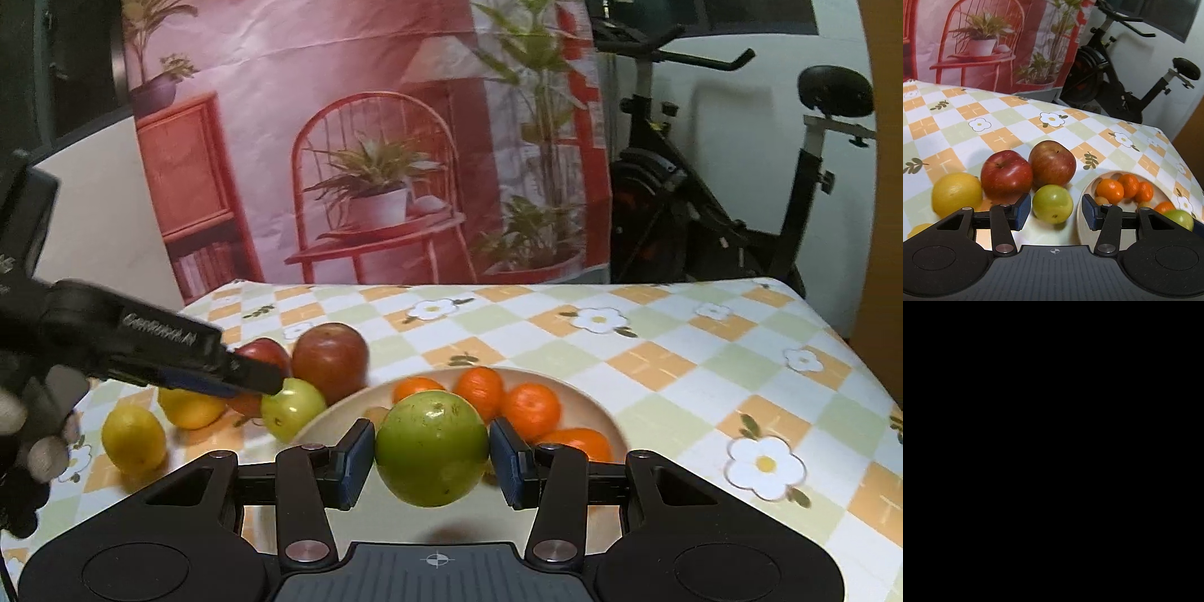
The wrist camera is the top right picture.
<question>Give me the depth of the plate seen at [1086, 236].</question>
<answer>7.4 in</answer>
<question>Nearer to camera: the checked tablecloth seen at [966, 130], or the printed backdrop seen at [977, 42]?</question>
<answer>the checked tablecloth</answer>
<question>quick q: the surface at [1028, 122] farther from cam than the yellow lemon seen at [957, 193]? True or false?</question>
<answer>true</answer>
